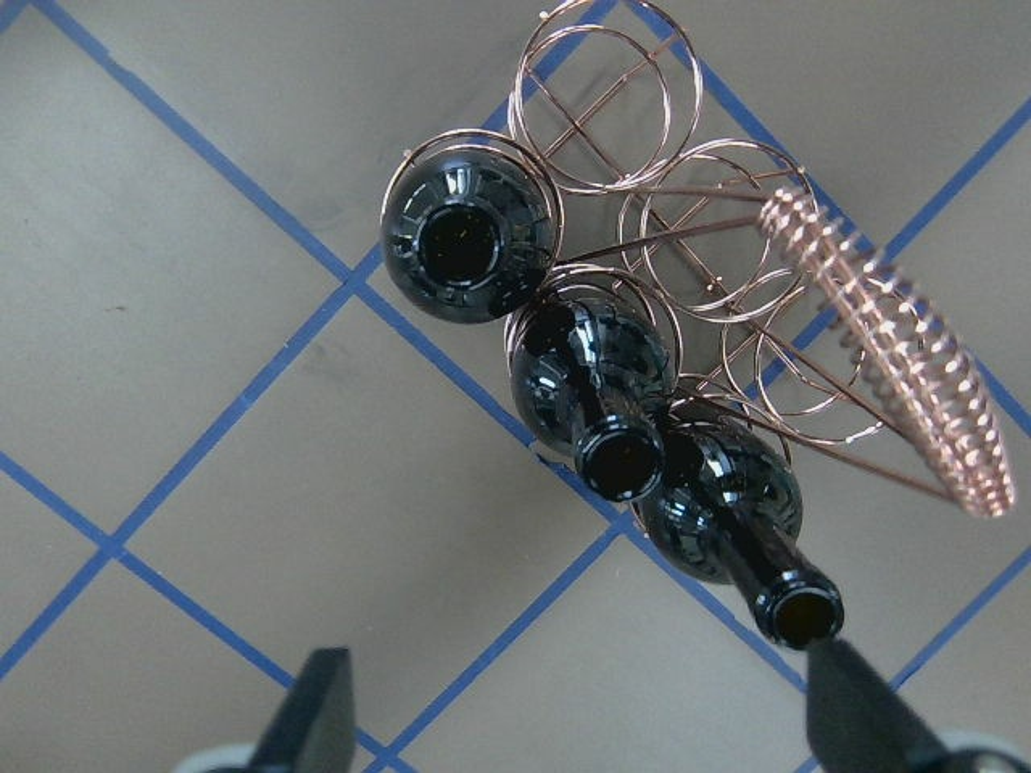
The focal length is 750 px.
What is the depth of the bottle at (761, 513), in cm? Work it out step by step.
Physical span: about 5.9 cm
Endpoints: (709, 580), (792, 475)
Apparent span = sqrt((792 - 709)^2 + (580 - 475)^2) = 134 px
Distance = focal length * physical span / apparent span = 750 * 5.9 / 134 = 33.0 cm
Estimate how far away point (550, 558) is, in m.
0.508
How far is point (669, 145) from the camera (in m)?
0.460
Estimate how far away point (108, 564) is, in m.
0.493
